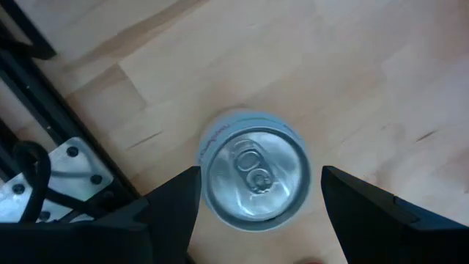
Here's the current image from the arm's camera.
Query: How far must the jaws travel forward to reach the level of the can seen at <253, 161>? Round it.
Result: 4 cm
